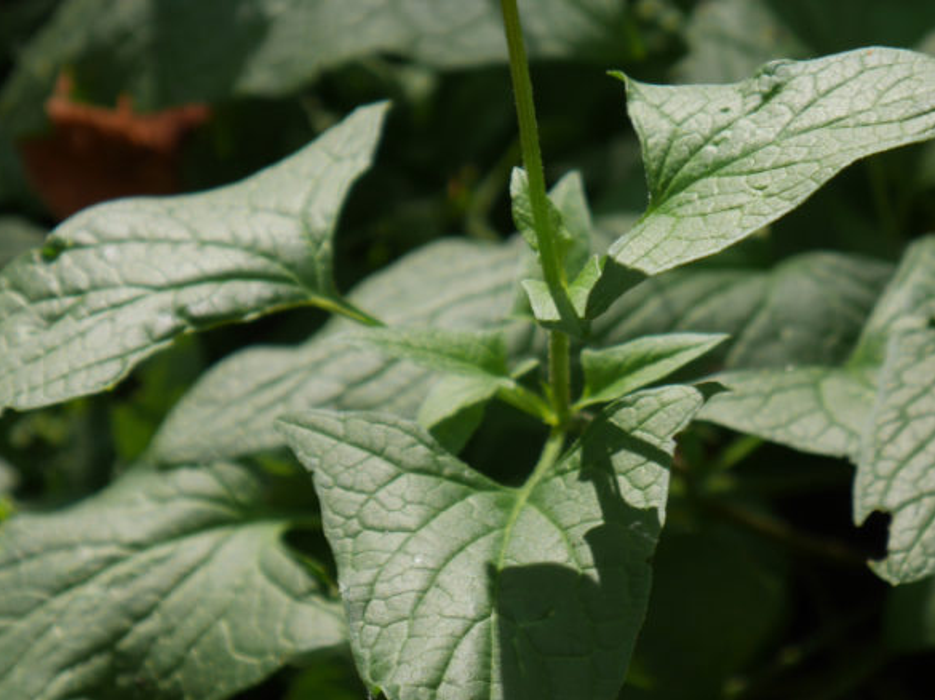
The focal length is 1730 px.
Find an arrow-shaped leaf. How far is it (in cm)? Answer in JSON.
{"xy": [783, 139], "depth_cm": 22.4}
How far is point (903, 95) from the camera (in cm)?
21.9
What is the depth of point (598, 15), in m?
0.353
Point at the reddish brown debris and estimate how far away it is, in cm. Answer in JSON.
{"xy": [106, 151], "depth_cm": 38.5}
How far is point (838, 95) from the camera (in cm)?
22.4
